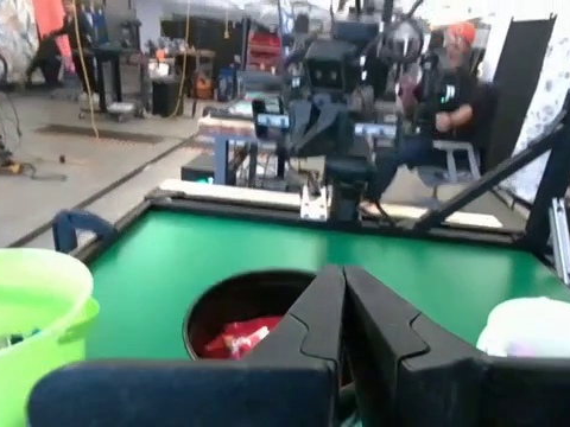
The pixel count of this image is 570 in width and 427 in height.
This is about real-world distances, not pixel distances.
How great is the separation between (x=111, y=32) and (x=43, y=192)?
2887mm

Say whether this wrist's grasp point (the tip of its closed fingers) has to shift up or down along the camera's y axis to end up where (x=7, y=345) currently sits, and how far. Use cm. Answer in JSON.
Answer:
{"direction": "down", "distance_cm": 8.6}

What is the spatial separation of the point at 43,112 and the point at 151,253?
582.1cm

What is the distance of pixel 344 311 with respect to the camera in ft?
0.27

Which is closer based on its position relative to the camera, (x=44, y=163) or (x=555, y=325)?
(x=555, y=325)

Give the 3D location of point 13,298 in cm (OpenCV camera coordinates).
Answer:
(-23.8, 7.5, 35.1)

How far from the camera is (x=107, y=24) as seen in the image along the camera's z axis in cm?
499.0

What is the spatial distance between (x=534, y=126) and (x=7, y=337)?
12.955 ft

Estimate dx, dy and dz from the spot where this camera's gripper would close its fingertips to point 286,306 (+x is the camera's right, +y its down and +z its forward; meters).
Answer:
(-0.015, 0.060, 0.223)

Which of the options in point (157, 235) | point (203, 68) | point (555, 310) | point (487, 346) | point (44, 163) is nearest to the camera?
point (487, 346)

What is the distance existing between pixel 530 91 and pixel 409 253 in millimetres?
3564

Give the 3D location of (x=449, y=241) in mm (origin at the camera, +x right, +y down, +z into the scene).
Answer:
(308, 52, 701)

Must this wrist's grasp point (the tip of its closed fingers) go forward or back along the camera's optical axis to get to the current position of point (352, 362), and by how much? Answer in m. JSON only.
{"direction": "back", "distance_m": 0.020}

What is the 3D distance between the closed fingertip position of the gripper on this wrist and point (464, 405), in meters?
0.07

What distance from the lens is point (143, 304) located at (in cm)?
47.5

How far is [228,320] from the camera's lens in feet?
1.01

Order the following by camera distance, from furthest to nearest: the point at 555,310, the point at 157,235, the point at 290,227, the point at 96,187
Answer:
the point at 96,187
the point at 290,227
the point at 157,235
the point at 555,310

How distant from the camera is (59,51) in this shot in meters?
4.86

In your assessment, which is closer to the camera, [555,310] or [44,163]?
[555,310]

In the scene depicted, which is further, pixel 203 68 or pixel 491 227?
pixel 203 68

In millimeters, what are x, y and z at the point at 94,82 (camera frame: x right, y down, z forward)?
(-2541, -1754, 5299)

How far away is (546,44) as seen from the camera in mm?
3186

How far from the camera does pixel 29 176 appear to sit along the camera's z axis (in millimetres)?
3428

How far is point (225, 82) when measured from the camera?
5.38 meters

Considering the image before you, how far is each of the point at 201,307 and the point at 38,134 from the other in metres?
5.31

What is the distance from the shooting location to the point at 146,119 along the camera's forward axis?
577.9 centimetres

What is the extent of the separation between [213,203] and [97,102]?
215.03 inches
